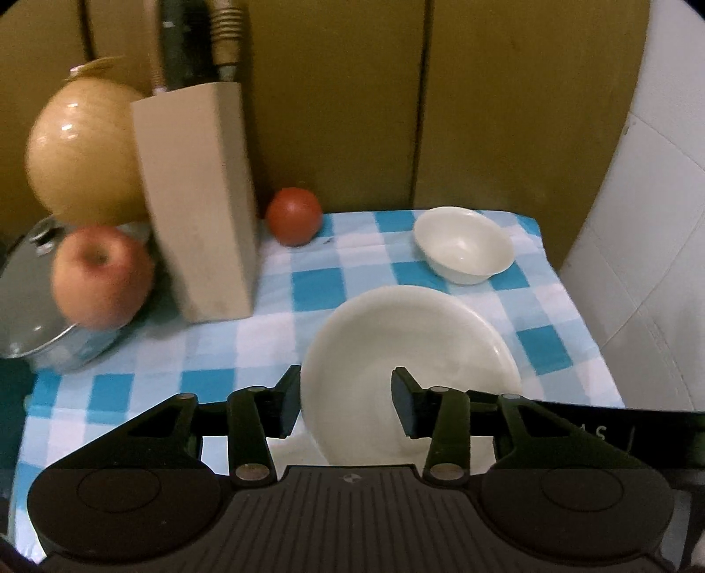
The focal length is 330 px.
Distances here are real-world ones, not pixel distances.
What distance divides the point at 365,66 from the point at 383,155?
11.8 cm

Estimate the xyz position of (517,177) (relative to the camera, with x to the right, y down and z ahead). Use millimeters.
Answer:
(241, -176, 411)

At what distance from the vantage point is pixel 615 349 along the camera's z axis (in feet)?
1.478

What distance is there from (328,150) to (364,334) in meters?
0.279

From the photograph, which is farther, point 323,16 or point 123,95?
point 323,16

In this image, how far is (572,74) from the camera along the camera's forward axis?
28.0 centimetres

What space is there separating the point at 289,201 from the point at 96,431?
1.035 feet

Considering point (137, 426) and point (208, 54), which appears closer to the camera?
point (137, 426)

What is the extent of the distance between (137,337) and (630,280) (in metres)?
0.710

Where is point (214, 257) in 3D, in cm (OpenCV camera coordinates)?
(-11.7, -3.6, 26.6)

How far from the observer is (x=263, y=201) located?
1.316ft

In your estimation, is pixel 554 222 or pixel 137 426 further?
pixel 554 222

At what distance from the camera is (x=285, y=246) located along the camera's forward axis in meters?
0.384

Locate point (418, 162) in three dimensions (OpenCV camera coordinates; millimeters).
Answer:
(86, -173, 387)

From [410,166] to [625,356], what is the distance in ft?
1.609

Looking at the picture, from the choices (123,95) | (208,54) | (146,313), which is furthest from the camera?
(146,313)

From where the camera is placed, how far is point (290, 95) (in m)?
0.305

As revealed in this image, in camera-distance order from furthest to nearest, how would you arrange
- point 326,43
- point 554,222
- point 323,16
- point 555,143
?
point 554,222, point 555,143, point 326,43, point 323,16

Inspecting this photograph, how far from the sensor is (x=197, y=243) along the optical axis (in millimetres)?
255

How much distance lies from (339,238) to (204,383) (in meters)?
0.228

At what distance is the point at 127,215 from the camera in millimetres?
243

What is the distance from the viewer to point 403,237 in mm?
399

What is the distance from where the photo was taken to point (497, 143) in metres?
0.367
